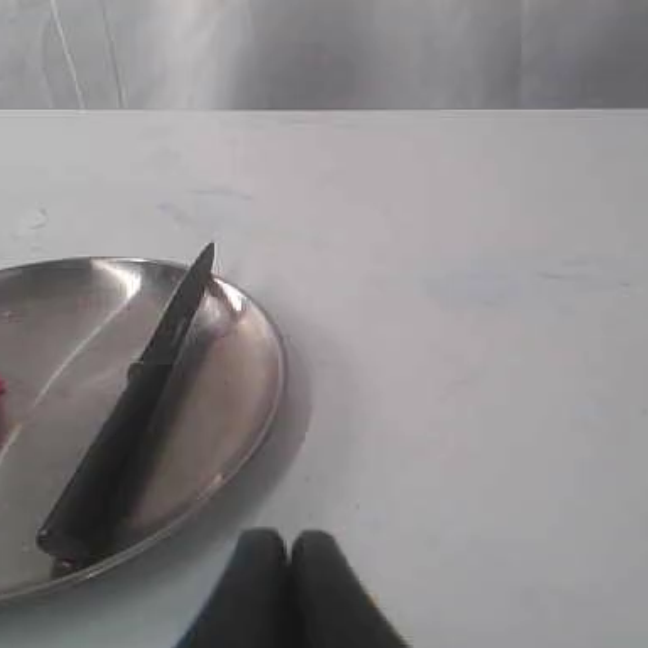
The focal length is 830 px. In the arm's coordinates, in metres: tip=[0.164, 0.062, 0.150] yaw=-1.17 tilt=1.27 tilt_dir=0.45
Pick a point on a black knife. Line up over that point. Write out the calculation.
Black knife: at (129, 422)
Spot straight below the gripper: below the picture
Error right in the picture ~ -0.085 m
Error up in the picture ~ 0.219 m
Picture right, in the arm's axes = (cos(yaw), sin(yaw)) = (cos(-1.17), sin(-1.17)) = (0.390, -0.921)
Picture up, in the arm's axes = (-sin(yaw), cos(yaw)) = (0.921, 0.390)
Move = error right * picture right + error up * picture up = -0.085 * (0.390, -0.921) + 0.219 * (0.921, 0.390) = (0.169, 0.164) m
Goal = tip + move = (0.164, 0.062) + (0.169, 0.164) = (0.333, 0.226) m
Length of the move = sqrt(0.169**2 + 0.164**2) = 0.235 m
Lined up before moving (within 0.02 m)? 0.235 >= 0.02, so no
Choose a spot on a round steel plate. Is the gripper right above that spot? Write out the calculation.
Round steel plate: at (245, 338)
Spot straight below the gripper: below the picture
Error right in the picture ~ -0.035 m
Error up in the picture ~ 0.303 m
Picture right, in the arm's axes = (cos(yaw), sin(yaw)) = (cos(-1.17), sin(-1.17)) = (0.390, -0.921)
Picture up, in the arm's axes = (-sin(yaw), cos(yaw)) = (0.921, 0.390)
Move = error right * picture right + error up * picture up = -0.035 * (0.390, -0.921) + 0.303 * (0.921, 0.390) = (0.265, 0.150) m
Goal = tip + move = (0.164, 0.062) + (0.265, 0.150) = (0.429, 0.212) m
Length of the move = sqrt(0.265**2 + 0.150**2) = 0.305 m
Lined up (within 0.02 m)? 0.305 >= 0.02, so no
